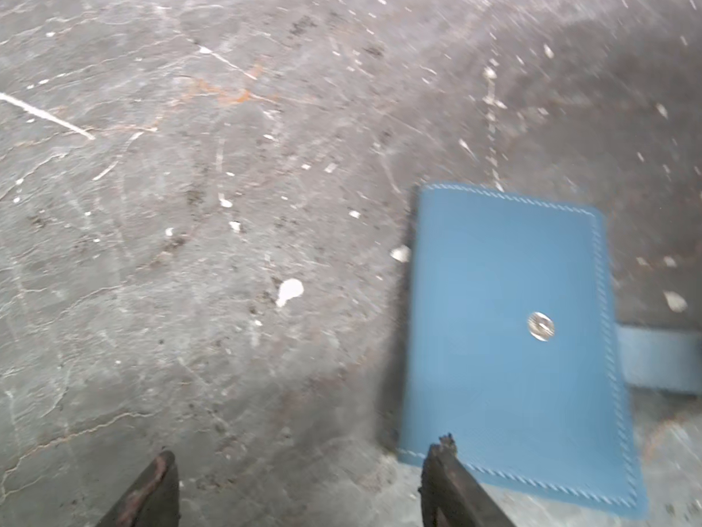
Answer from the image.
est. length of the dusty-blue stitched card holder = 10.4 centimeters.
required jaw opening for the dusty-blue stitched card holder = 7.4 centimeters.
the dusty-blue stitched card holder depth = 13.4 centimeters.
